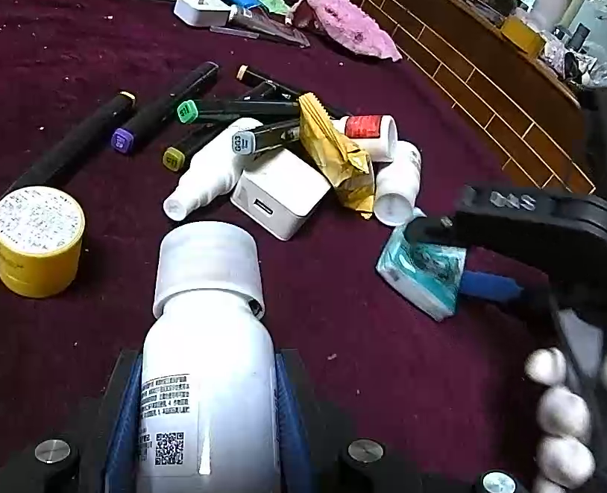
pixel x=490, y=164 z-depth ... 504 millimetres
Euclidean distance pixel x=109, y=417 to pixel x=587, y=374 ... 192 millimetres
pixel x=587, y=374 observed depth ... 171 millimetres
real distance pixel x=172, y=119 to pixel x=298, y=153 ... 89 millimetres
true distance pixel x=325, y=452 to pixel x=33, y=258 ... 133 millimetres
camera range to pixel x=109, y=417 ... 82 millimetres
